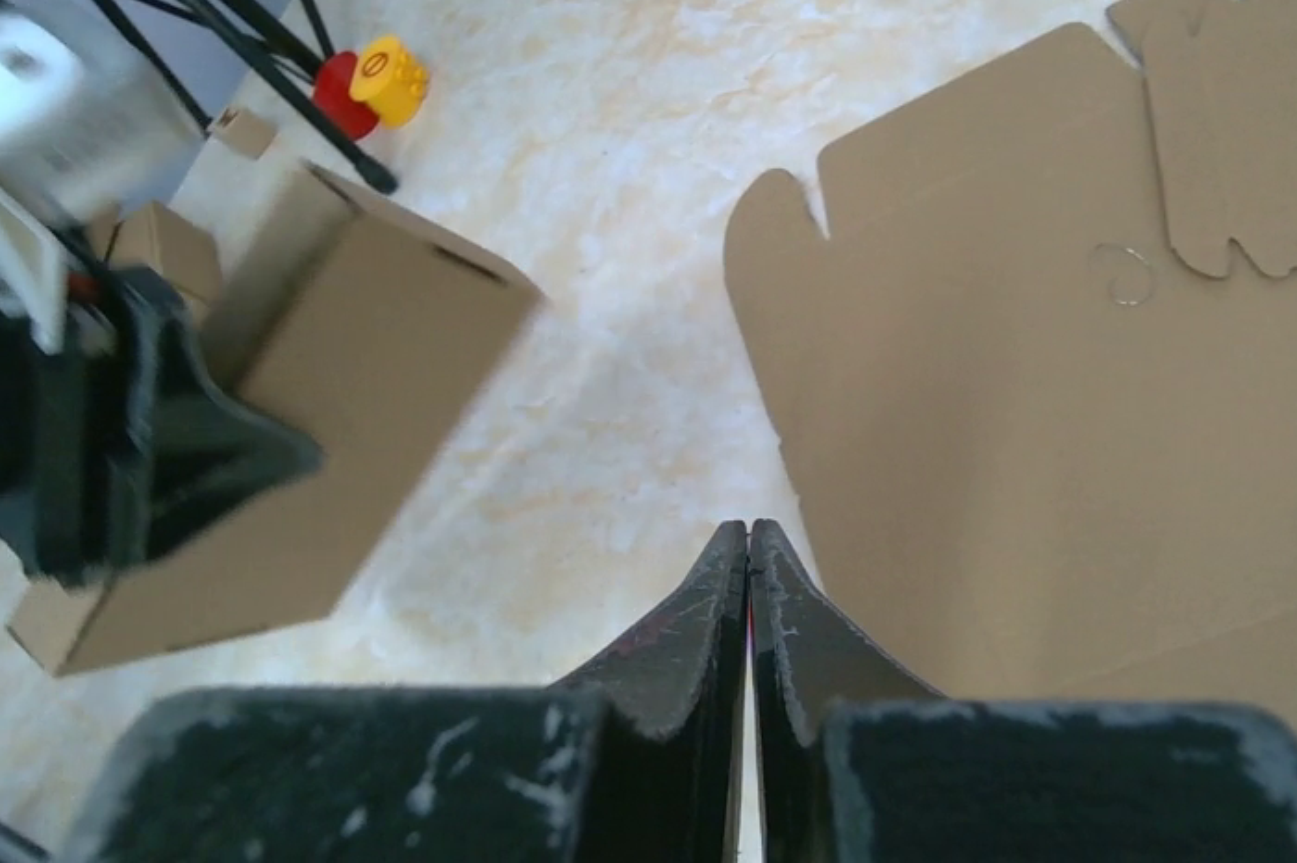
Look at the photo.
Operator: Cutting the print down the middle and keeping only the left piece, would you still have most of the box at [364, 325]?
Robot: yes
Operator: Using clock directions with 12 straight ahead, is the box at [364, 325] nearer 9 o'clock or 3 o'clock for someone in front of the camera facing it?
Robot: 3 o'clock
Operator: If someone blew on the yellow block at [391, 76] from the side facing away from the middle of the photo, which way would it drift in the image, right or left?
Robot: right
